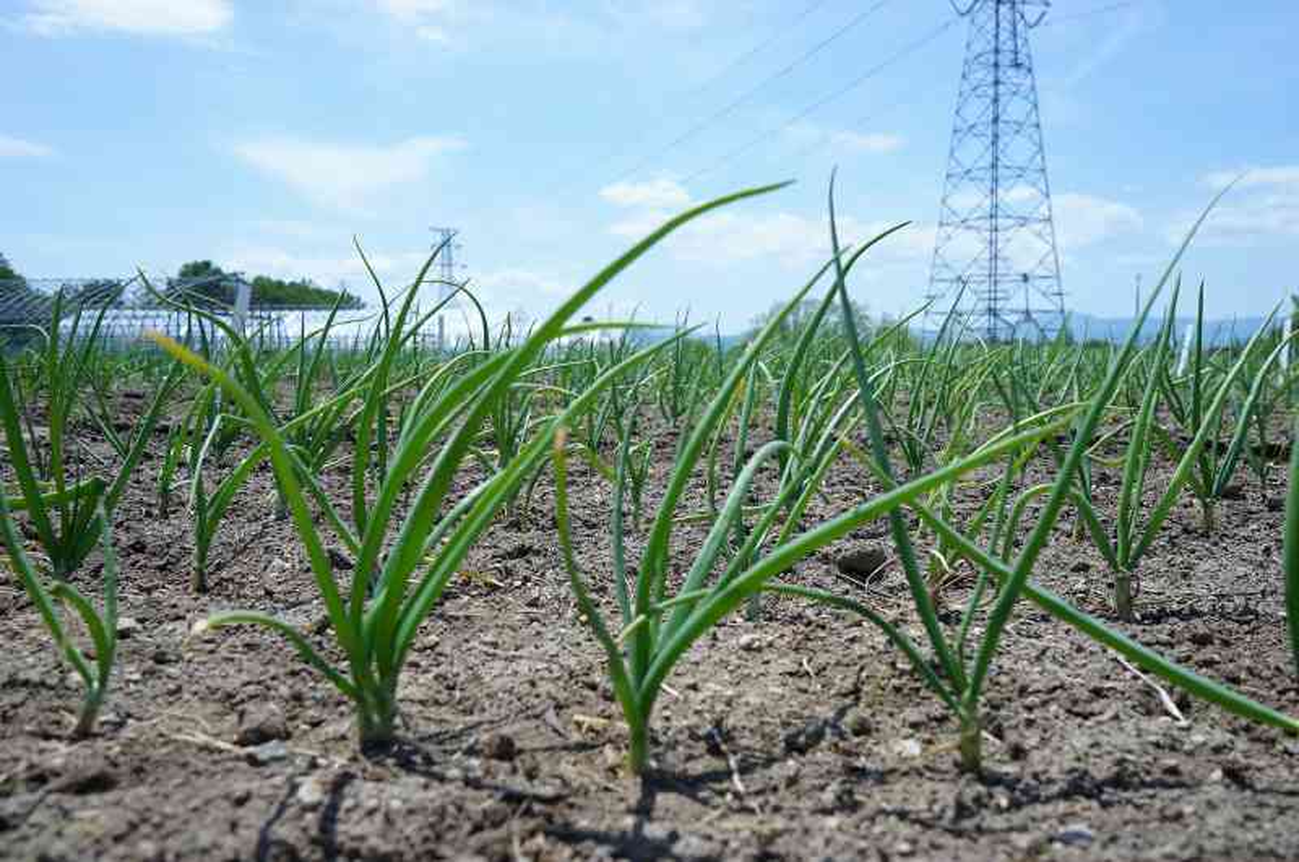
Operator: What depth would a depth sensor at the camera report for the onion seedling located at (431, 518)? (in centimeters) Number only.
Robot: 58.0
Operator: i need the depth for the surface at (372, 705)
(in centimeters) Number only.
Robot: 58.4
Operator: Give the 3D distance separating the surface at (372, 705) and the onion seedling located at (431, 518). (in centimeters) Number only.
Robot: 10.2
